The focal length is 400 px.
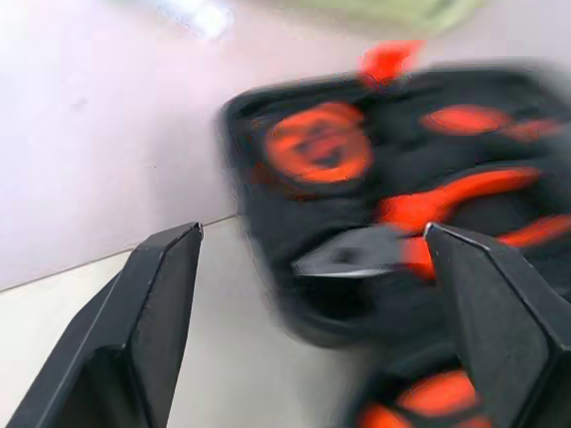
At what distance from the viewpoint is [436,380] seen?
0.416 ft

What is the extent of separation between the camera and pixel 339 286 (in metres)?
0.151

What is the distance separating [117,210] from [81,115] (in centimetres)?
6.2

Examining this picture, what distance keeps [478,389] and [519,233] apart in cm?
12.0

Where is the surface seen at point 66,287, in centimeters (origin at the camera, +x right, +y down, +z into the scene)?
(-8.2, 2.8, 14.5)

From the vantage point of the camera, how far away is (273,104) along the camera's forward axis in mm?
198

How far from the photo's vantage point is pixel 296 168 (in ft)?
0.580

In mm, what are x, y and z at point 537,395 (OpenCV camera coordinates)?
(42, 30, 64)

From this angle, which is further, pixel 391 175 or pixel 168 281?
pixel 391 175

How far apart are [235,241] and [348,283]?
0.157ft

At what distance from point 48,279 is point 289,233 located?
3.69 inches

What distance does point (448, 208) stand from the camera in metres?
0.180

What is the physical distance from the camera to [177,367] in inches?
3.12

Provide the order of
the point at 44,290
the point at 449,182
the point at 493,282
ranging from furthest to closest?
the point at 449,182, the point at 44,290, the point at 493,282

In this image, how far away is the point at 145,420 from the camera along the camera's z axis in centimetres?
6.7

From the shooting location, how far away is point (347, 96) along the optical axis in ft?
0.685

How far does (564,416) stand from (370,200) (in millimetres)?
122

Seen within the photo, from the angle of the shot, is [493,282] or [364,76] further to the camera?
[364,76]

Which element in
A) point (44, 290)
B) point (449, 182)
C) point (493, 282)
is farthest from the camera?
point (449, 182)

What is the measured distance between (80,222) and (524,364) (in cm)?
15.8

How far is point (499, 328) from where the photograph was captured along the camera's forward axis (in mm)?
73

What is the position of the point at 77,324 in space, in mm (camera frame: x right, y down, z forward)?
(-34, 18, 63)
